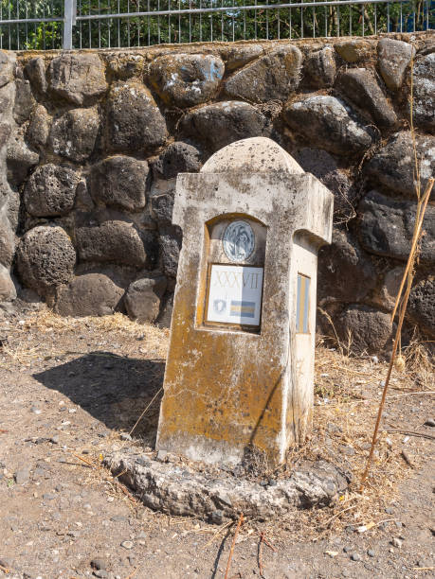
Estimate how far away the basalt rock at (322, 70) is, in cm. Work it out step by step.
Opposite edges: (325, 46), (325, 88)
Real size ≈ 34.9 cm
Size in pixels = 88 - 46 = 42 px
Focal length ≈ 550 px
Depth = focal length · real size / size in pixels = 550 · 34.9 / 42 = 457.0 cm
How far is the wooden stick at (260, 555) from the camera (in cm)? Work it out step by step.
Opposite edges: (261, 533), (260, 578)
Real size ≈ 18.4 cm
Size in pixels = √((261 - 260)² + (578 - 533)²) = 45 px
Depth = focal length · real size / size in pixels = 550 · 18.4 / 45 = 224.9 cm
